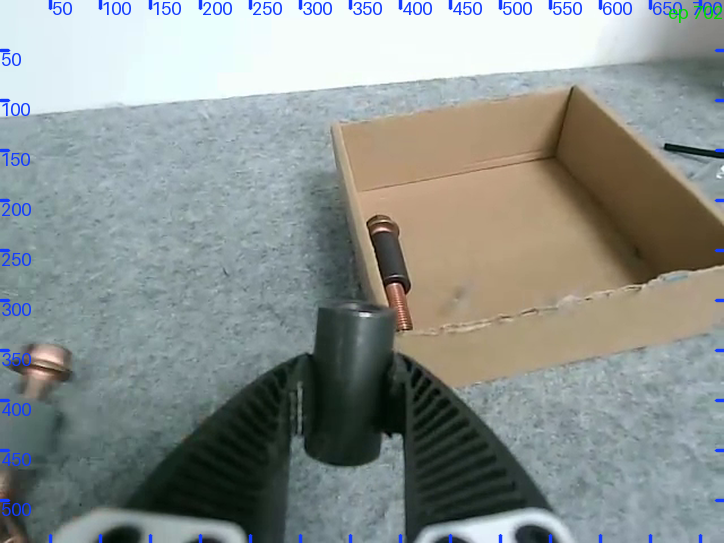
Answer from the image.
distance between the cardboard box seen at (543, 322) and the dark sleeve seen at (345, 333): 11.7 cm
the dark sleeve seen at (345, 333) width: 1.6 cm
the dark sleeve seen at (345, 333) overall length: 3.6 cm
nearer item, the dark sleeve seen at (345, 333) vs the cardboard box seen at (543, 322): the dark sleeve
